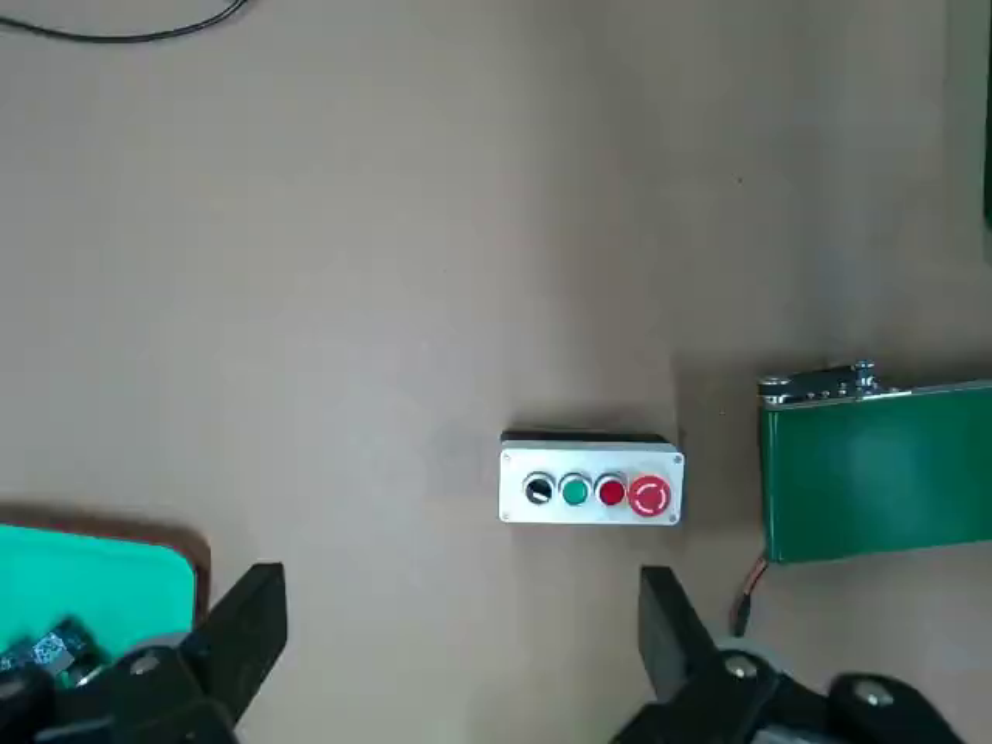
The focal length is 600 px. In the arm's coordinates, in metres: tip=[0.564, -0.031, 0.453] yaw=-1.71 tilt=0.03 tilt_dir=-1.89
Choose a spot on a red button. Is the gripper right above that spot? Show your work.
Red button: pixel (648, 492)
Where the gripper would land: (485, 371)
Offset right in the picture ≈ 0.147 m
Offset up in the picture ≈ -0.100 m
Picture right, in the arm's axes = (cos(yaw), sin(yaw)) = (cos(-1.71), sin(-1.71)) = (-0.139, -0.990)
Picture up, in the arm's axes = (-sin(yaw), cos(yaw)) = (0.990, -0.139)
Move = offset right × picture right + offset up × picture up = 0.147 × (-0.139, -0.990) + (-0.100) × (0.990, -0.139) = (-0.119, -0.132) m
Target = tip + move = (0.564, -0.031) + (-0.119, -0.132) = (0.445, -0.163) m
Length of the move = √((-0.119)² + (-0.132)²) = 0.178 m
Lined up (within 0.02 m)? 0.178 ≥ 0.02, so no
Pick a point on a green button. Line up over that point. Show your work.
Green button: pixel (577, 492)
Where the gripper would land: (485, 371)
Offset right in the picture ≈ 0.084 m
Offset up in the picture ≈ -0.102 m
Picture right, in the arm's axes = (cos(yaw), sin(yaw)) = (cos(-1.71), sin(-1.71)) = (-0.139, -0.990)
Picture up, in the arm's axes = (-sin(yaw), cos(yaw)) = (0.990, -0.139)
Move = offset right × picture right + offset up × picture up = 0.084 × (-0.139, -0.990) + (-0.102) × (0.990, -0.139) = (-0.113, -0.069) m
Target = tip + move = (0.564, -0.031) + (-0.113, -0.069) = (0.451, -0.100) m
Length of the move = √((-0.113)² + (-0.069)²) = 0.132 m
Already lined up (within 0.02 m)? 0.132 ≥ 0.02, so no
